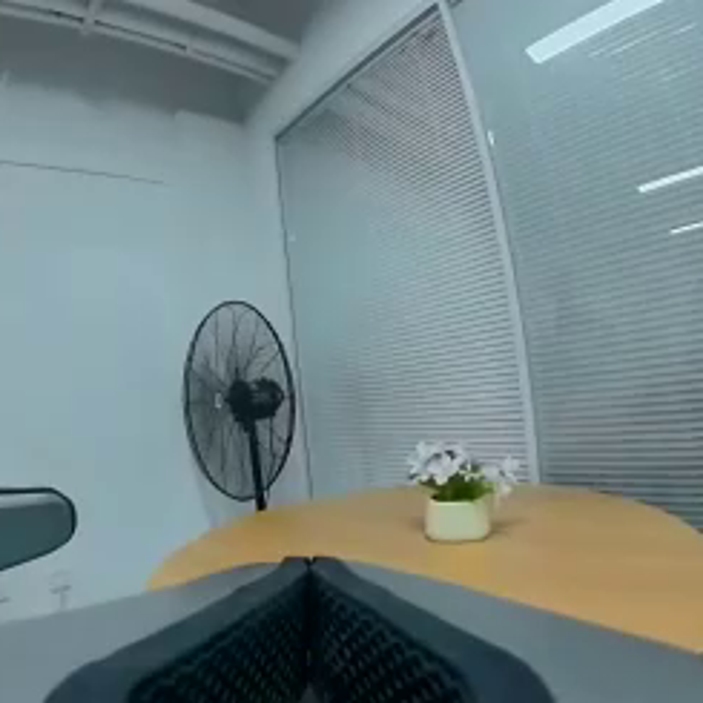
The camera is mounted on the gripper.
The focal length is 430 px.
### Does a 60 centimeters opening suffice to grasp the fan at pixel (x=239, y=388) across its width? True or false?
true

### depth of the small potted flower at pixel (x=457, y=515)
Close to 75.1 centimeters.

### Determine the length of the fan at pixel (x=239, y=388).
Around 78.1 centimeters, longest side.

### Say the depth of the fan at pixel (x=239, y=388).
165.4 centimeters from the camera.

